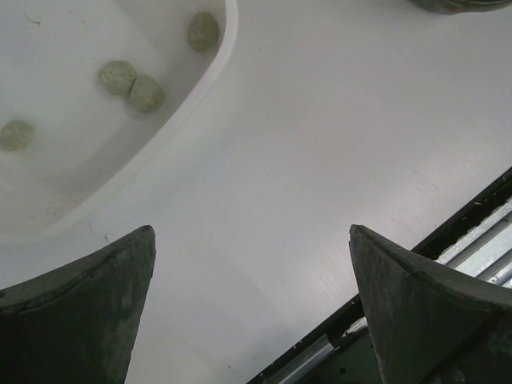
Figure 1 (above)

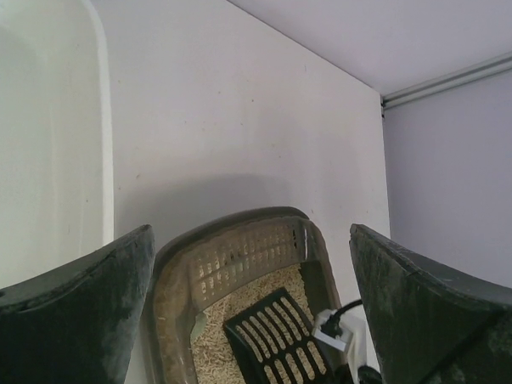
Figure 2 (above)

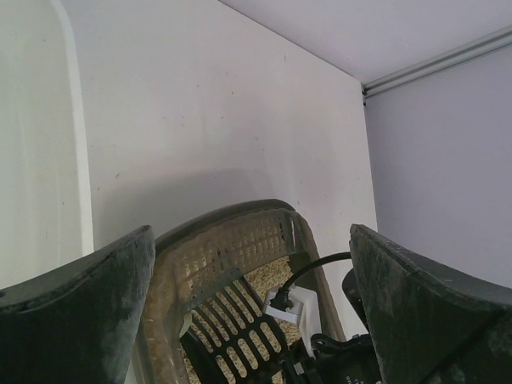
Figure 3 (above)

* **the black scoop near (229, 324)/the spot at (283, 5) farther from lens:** spot at (283, 5)
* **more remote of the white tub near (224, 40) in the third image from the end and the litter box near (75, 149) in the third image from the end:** litter box
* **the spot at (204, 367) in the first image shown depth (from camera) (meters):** 0.34
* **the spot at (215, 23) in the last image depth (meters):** 0.48
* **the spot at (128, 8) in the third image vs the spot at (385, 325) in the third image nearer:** spot at (385, 325) in the third image
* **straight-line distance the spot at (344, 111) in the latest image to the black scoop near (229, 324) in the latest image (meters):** 0.53
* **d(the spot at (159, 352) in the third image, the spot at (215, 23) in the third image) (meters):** 0.43
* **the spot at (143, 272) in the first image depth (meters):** 0.13
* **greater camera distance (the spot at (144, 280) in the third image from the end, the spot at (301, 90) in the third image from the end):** spot at (301, 90) in the third image from the end
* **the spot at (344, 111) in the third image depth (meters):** 0.71
